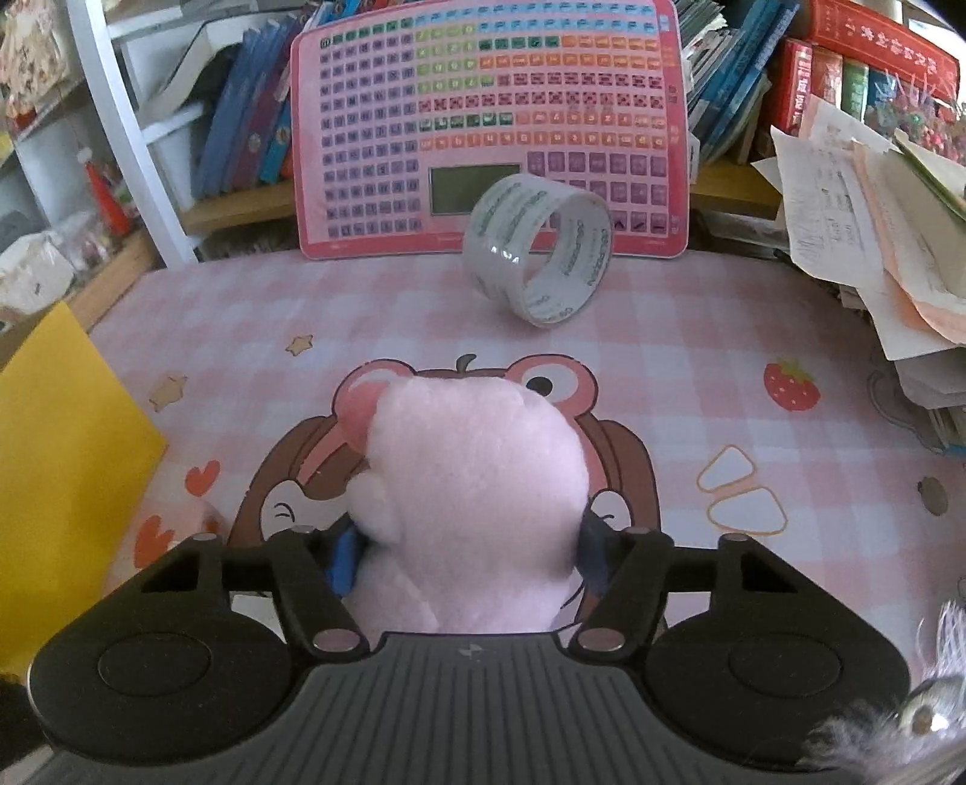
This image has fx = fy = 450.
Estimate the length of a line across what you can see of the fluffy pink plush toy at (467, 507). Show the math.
Actual size ≈ 6.1 cm
Edges: (350, 512), (585, 503)
Size in the image = √((585 − 350)² + (512 − 503)²) = 235 px
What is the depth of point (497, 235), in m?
0.218
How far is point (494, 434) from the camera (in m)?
0.110
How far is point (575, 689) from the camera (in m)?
0.047
